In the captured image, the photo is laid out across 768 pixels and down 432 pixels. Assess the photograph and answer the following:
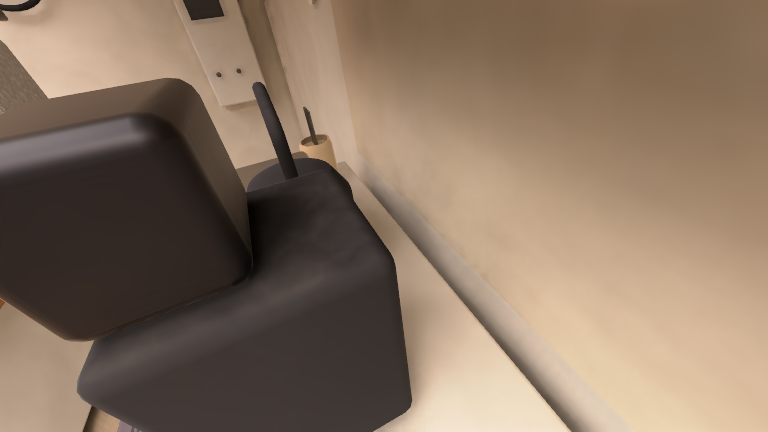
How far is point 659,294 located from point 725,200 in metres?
0.13

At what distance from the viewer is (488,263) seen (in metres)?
0.61

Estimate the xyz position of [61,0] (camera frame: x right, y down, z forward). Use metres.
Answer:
(-2.307, -1.541, 2.019)

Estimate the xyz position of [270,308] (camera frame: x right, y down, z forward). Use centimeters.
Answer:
(-9.3, 7.6, 23.2)

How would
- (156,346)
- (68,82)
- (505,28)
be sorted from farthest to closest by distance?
(68,82)
(505,28)
(156,346)

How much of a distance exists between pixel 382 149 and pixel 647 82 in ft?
2.50

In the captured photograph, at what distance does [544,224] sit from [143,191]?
0.47m

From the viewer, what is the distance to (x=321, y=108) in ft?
5.67

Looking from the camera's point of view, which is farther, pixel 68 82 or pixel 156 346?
pixel 68 82

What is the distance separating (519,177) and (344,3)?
30.78 inches

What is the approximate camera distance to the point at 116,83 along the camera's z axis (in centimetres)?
235.9

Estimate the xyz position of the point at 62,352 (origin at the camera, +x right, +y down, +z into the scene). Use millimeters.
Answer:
(-1498, 636, 1316)

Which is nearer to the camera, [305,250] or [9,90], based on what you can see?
[305,250]

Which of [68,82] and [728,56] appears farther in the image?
[68,82]

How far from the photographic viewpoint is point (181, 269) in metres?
0.21

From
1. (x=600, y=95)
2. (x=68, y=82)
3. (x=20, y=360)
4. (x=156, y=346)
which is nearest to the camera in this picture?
(x=156, y=346)

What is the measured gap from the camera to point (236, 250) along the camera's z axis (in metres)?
0.23

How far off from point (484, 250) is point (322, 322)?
17.57 inches

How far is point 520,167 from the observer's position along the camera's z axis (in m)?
0.44

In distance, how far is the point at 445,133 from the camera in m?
0.59

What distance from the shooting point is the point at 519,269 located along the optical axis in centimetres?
52.4

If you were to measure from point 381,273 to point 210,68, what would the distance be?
298.8 centimetres

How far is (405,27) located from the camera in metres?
0.60
